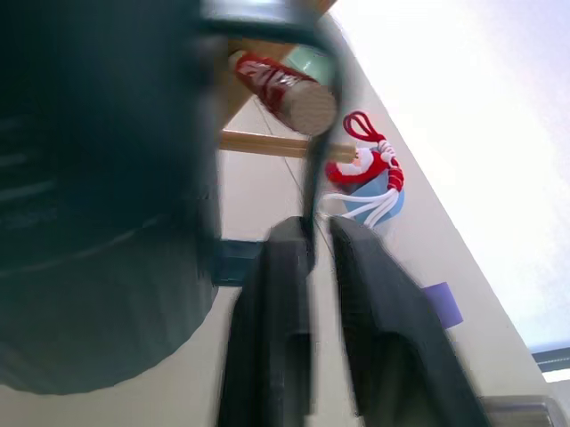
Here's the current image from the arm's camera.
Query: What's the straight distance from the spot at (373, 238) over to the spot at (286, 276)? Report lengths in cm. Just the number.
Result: 2.4
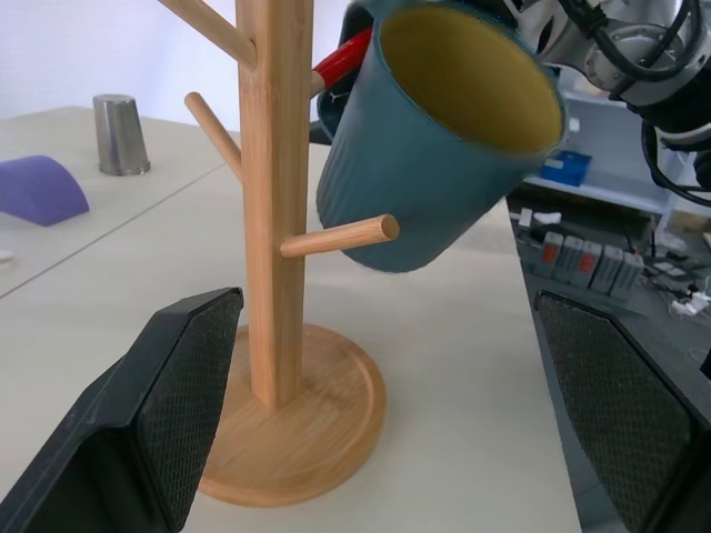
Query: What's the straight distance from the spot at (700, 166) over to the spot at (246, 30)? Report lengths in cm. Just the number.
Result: 38.8
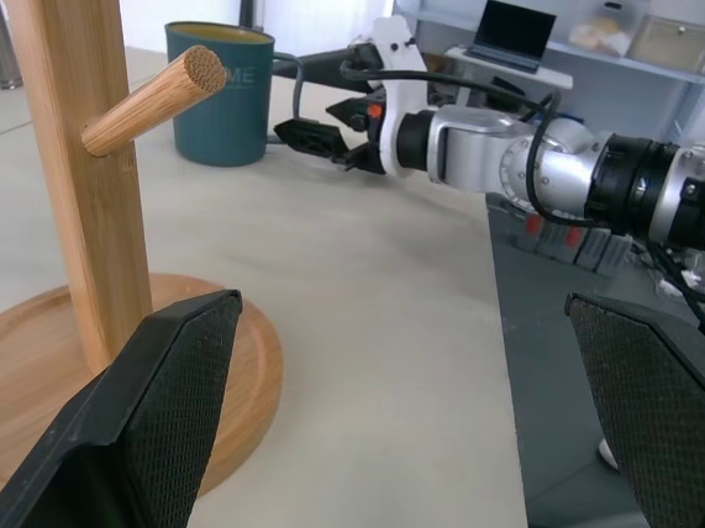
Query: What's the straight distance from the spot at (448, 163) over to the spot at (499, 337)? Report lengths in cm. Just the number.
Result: 15.0
